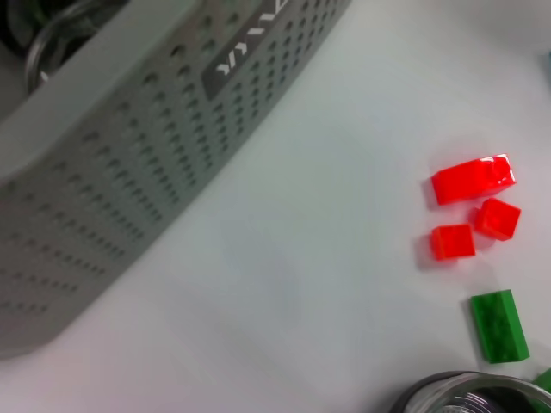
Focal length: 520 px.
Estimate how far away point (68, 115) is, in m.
0.098
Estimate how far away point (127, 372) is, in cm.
23.7
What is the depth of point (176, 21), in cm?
10.4
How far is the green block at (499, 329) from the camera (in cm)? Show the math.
True size ≈ 3.1 cm
Edge pixels: (490, 294), (508, 361)
Size in the image = √((508 - 490)² + (361 - 294)²) = 69 px
Depth = focal length × true size / size in the image = 520 × 3.1 / 69 = 23.4 cm
